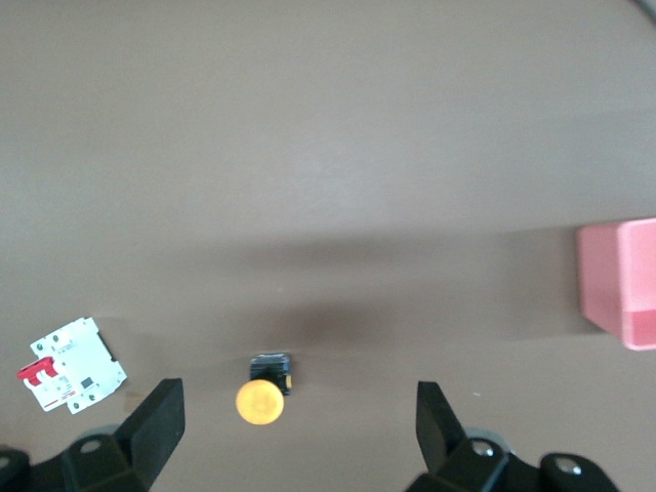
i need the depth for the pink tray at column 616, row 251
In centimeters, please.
33.5 cm.
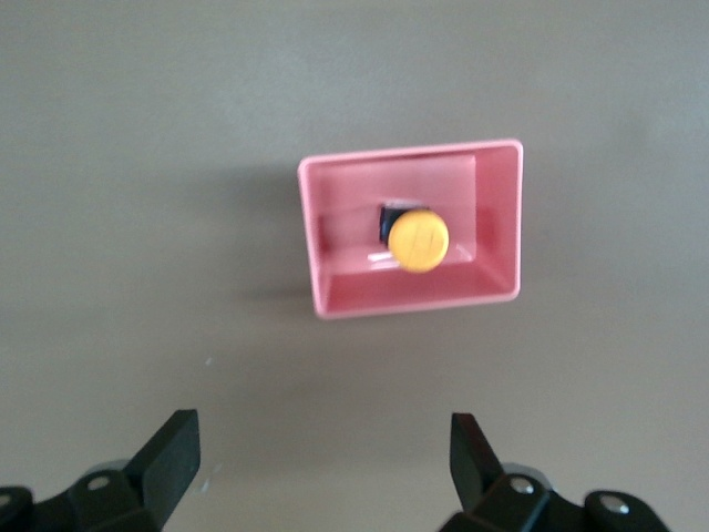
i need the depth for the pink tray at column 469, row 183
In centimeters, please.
34.8 cm.
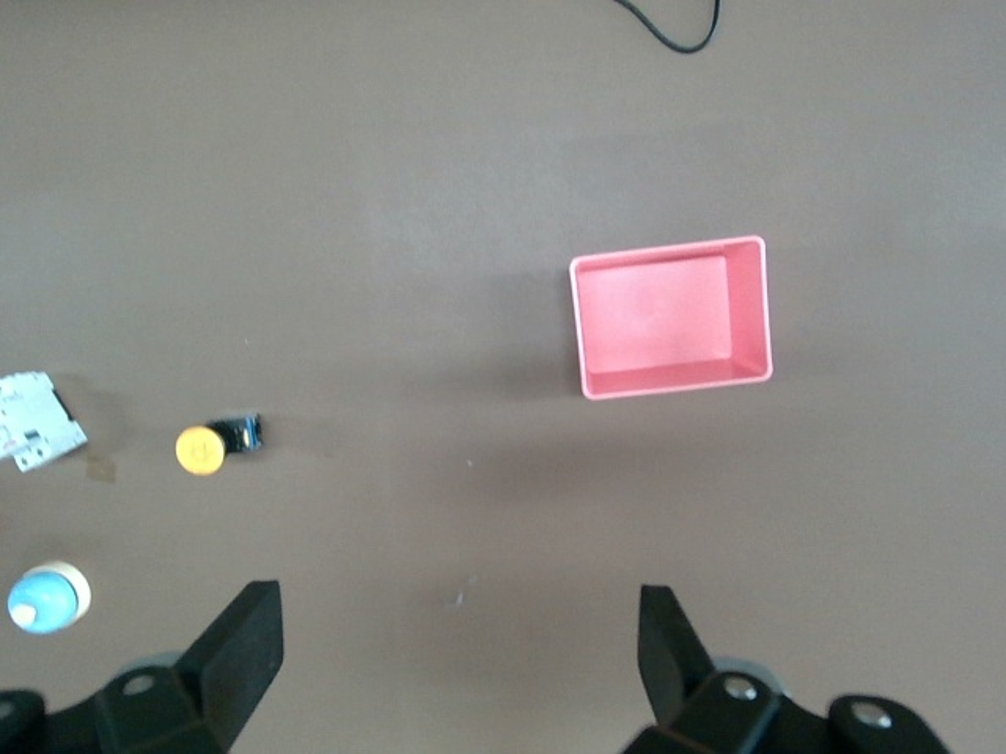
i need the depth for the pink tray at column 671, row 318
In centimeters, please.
52.6 cm.
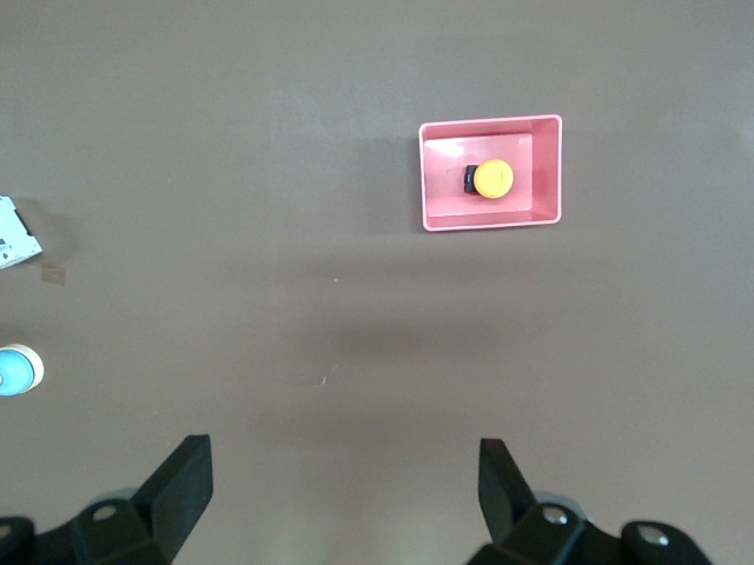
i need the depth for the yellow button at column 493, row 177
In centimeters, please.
45.8 cm.
